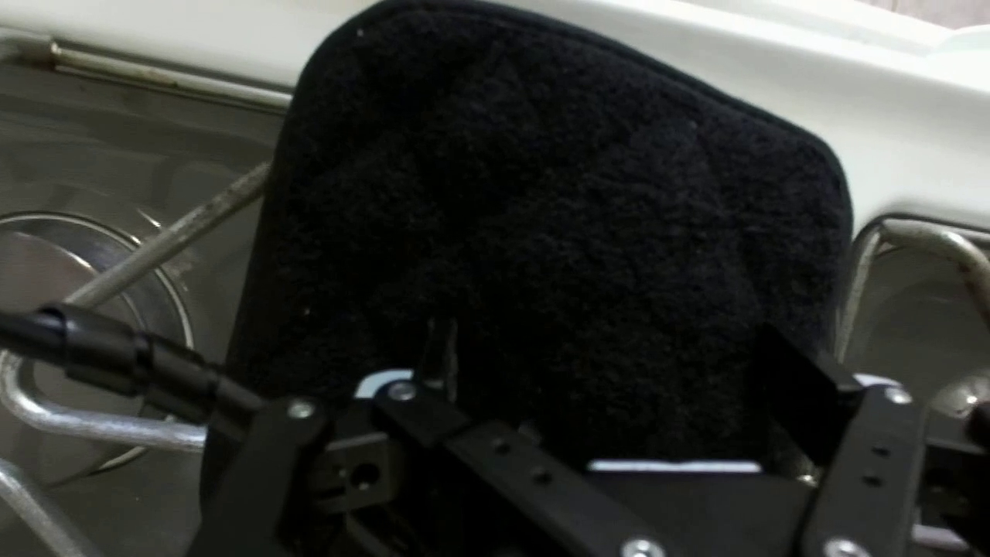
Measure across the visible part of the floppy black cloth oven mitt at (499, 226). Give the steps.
Physical span ≈ 14.9 cm
Endpoints: (272, 174), (828, 303)
Span in pixels = √((828 - 272)² + (303 - 174)²) = 571 px
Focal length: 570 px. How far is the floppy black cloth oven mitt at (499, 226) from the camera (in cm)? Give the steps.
Depth = focal length × physical span / span in pixels = 570 × 14.9 / 571 = 14.9 cm
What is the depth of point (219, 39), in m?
0.182
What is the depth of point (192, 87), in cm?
18.4
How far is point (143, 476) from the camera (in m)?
0.221
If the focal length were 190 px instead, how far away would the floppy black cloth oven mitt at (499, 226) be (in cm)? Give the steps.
Depth = focal length × physical span / span in pixels = 190 × 14.9 / 571 = 5.0 cm
